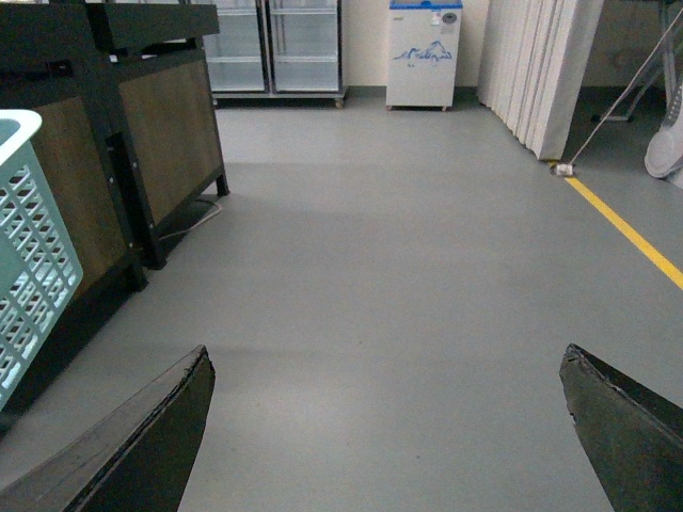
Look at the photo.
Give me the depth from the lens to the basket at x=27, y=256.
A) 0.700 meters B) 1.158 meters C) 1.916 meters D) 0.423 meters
D

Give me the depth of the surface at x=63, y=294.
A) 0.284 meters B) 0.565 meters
B

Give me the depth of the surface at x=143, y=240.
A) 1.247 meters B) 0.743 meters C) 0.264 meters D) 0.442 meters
A

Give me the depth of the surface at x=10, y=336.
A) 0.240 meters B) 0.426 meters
B

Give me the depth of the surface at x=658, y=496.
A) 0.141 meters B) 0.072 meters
B

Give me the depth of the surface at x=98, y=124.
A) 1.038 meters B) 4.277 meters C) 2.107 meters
A

